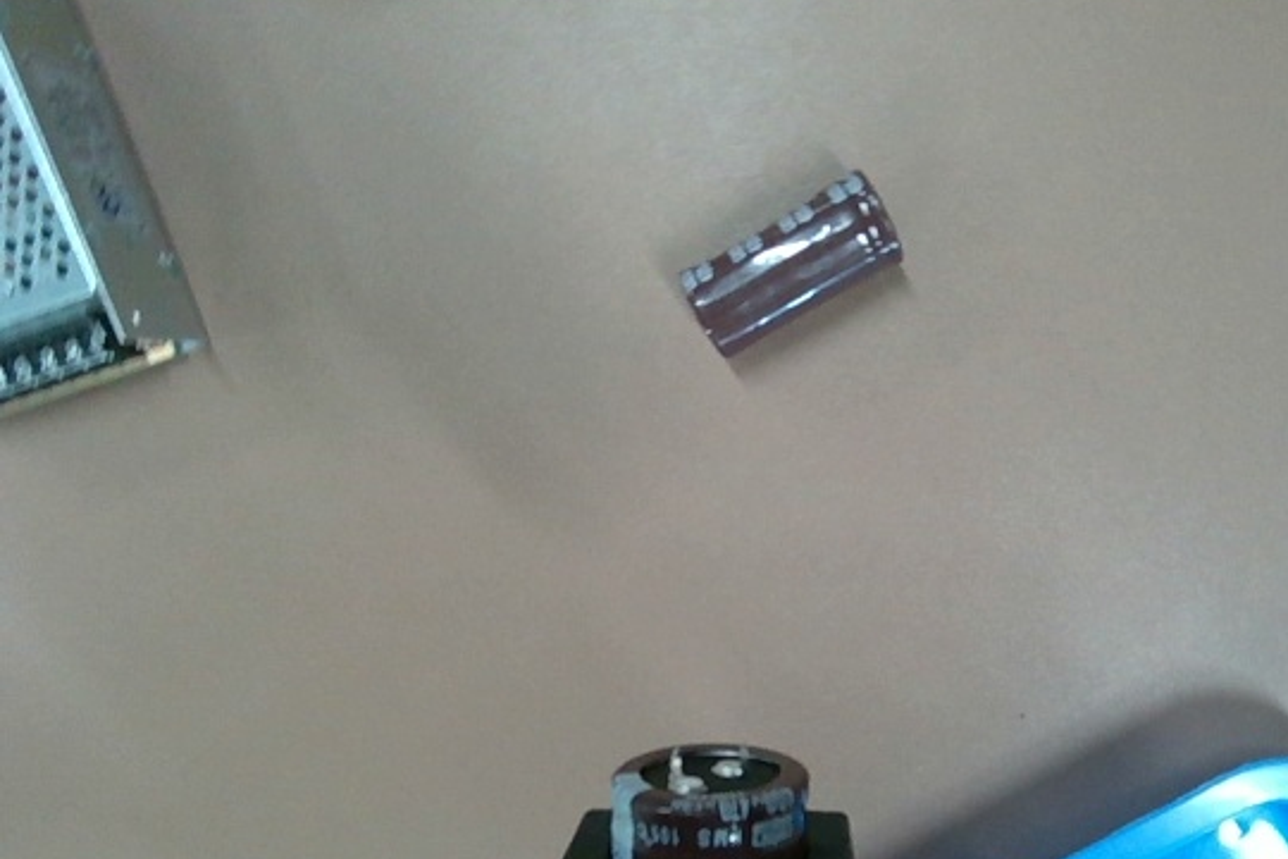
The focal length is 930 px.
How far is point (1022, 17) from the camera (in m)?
0.271
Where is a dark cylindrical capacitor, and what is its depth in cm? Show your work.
Location: (836, 239)
Edge pixels: (699, 316), (884, 211)
Apparent size = √((884 − 699)² + (316 − 211)²) = 213 px
True size ≈ 6.0 cm
Distance = focal length × true size ÷ apparent size = 930 × 6.0 ÷ 213 = 26.2 cm
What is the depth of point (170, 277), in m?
0.297
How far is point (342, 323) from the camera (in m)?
0.303
